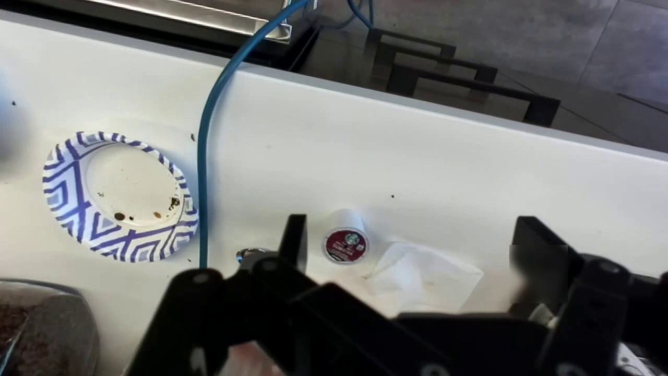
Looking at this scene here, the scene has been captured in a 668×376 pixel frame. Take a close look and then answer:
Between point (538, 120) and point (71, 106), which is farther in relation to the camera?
point (538, 120)

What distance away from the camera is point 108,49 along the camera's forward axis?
0.351 metres

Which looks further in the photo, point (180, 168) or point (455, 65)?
point (455, 65)

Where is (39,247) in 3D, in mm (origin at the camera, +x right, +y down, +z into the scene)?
(-350, 69, 454)

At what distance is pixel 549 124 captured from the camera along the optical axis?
19.10 inches

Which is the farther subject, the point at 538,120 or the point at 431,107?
the point at 538,120

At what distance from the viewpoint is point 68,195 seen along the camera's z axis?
1.291ft

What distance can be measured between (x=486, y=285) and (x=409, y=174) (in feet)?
0.592

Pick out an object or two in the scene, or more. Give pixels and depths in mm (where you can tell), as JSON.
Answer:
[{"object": "smooth white worktop", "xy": [469, 173], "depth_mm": 395}, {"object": "coffee capsule", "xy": [346, 244], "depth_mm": 386}, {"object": "smooth blue cable", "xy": [202, 157]}, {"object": "shallow paper bowl", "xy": [132, 177], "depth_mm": 409}]

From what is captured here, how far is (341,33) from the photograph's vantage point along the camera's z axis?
104.5 cm

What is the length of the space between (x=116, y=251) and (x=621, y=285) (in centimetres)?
44.3

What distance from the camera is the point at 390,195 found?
0.410 metres

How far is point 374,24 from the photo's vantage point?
110.7 cm

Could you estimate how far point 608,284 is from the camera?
105 mm

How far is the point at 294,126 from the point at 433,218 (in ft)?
0.591

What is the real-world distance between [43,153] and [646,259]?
0.672 meters

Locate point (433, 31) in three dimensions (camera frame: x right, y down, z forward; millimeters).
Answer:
(285, -460, 1116)

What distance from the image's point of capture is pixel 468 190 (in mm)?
405
